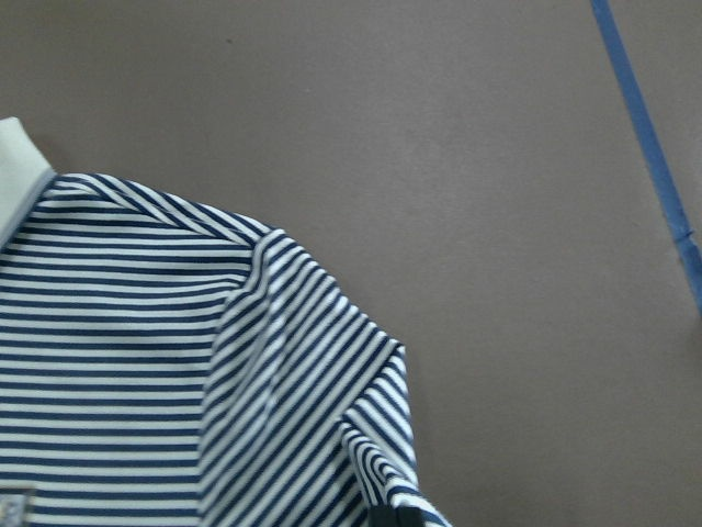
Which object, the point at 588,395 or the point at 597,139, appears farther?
the point at 597,139

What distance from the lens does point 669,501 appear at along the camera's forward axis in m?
0.205

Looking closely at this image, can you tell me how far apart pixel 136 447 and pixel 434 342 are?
0.443 ft

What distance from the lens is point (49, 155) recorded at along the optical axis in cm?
26.9

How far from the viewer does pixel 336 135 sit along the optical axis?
268mm

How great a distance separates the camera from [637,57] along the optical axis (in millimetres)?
282

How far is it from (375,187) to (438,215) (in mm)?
35

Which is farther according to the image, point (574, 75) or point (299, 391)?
point (574, 75)

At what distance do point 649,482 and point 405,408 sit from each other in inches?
4.15

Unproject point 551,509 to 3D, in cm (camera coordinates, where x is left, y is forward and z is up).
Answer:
(-8.0, 20.5, -10.0)

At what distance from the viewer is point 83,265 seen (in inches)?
9.49

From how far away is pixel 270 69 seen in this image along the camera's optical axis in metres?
0.284

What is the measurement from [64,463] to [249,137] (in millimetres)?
174

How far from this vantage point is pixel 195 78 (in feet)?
0.928

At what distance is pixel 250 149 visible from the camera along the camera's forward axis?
26.6 cm

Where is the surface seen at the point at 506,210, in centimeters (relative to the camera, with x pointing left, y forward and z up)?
(-7.6, 25.1, 2.6)

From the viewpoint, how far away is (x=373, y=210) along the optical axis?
25.3 cm

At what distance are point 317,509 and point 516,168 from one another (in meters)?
0.185

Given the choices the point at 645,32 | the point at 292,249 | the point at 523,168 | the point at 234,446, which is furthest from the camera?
the point at 645,32

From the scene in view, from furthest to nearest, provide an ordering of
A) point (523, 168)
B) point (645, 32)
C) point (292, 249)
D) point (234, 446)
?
point (645, 32), point (523, 168), point (292, 249), point (234, 446)

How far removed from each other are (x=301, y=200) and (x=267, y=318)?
0.214 feet

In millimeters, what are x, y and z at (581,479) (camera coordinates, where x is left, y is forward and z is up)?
(-95, 209, -90)
